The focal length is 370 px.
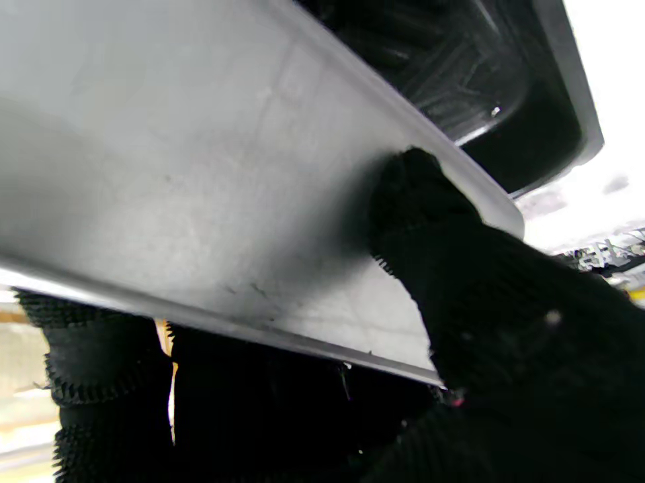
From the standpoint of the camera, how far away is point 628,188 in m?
0.49

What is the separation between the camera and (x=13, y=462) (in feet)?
1.81

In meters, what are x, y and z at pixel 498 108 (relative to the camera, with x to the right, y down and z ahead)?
(0.122, -0.093, 0.261)

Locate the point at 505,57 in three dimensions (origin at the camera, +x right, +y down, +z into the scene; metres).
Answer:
(0.106, -0.107, 0.216)

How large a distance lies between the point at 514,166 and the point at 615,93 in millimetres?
97

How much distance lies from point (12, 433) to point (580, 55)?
83.0cm

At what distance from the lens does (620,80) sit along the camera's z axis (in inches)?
10.29

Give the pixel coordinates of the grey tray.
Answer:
(144, 182)

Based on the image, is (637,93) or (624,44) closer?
(624,44)

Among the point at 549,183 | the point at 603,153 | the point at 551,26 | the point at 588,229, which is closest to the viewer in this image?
the point at 551,26

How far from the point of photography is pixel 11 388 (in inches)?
23.35

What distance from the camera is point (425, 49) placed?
7.92 inches

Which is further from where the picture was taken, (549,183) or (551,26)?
(549,183)

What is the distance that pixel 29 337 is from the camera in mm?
645

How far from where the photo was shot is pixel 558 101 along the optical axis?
0.22 metres

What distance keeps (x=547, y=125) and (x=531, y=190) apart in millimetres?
46

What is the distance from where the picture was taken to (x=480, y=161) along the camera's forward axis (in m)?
0.29

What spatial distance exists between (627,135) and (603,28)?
0.18m
